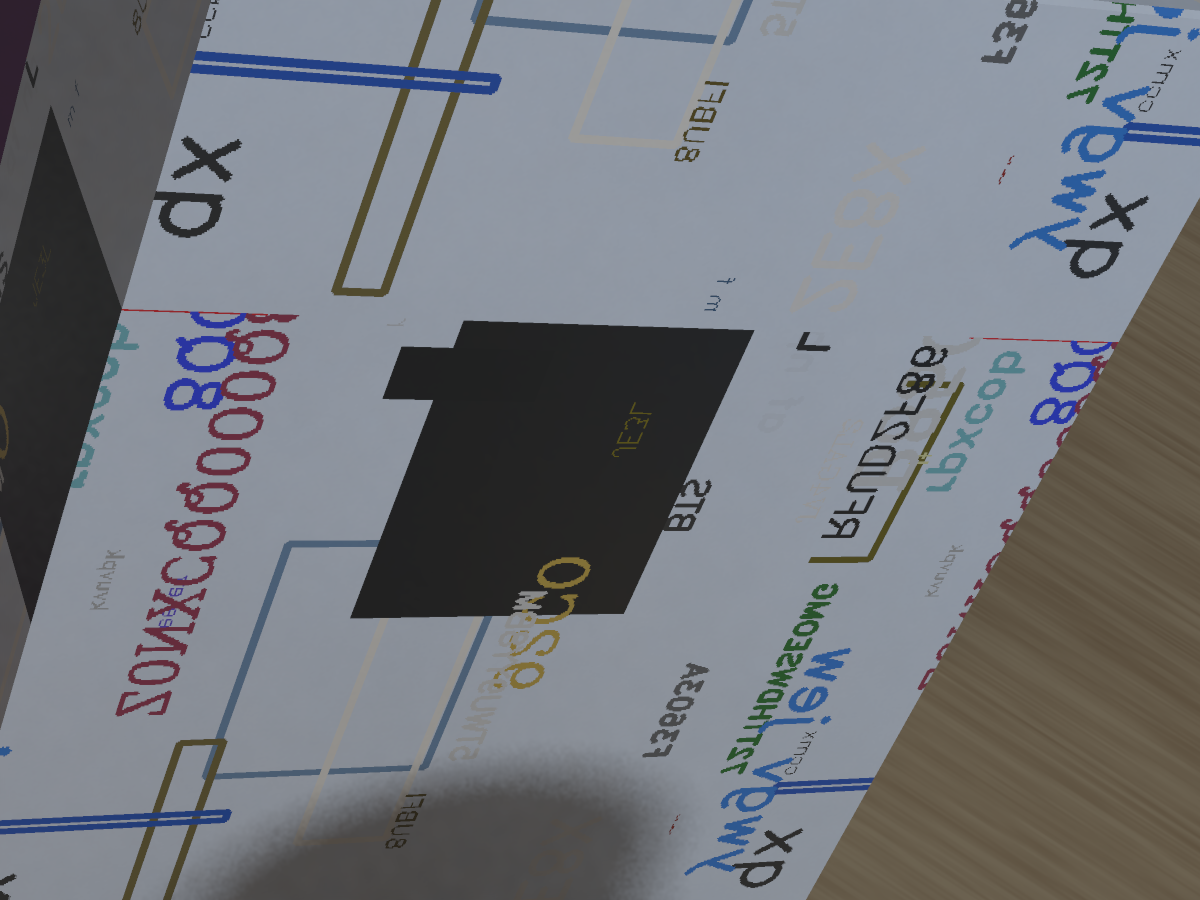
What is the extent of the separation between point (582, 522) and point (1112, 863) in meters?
0.220

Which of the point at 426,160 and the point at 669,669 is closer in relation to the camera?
the point at 426,160

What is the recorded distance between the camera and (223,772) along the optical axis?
0.422m

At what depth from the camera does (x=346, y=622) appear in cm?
40.8

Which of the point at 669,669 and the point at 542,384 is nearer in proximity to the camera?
the point at 542,384

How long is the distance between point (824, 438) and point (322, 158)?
99 mm

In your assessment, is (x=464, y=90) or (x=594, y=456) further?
(x=594, y=456)

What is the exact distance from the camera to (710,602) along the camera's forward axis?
0.433 m

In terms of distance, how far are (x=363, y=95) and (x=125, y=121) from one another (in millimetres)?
31

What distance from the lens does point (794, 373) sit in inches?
15.90

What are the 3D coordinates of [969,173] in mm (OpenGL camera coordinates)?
(49, 37, -388)

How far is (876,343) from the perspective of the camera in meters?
0.405

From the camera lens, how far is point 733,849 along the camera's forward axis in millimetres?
480

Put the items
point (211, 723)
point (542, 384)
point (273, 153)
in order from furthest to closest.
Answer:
1. point (211, 723)
2. point (542, 384)
3. point (273, 153)

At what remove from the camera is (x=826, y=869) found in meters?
0.560

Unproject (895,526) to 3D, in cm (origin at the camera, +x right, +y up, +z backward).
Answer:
(4.4, -1.1, -43.5)

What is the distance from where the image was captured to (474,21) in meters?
0.342

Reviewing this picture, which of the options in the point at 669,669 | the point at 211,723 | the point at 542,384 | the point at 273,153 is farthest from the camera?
the point at 669,669

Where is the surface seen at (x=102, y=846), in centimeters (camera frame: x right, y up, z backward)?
(-7.2, -5.7, -42.4)

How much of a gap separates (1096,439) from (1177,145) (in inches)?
12.17

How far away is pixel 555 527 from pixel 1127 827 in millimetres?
231

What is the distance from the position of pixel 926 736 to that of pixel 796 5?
0.888 ft

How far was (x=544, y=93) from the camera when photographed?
0.353 meters
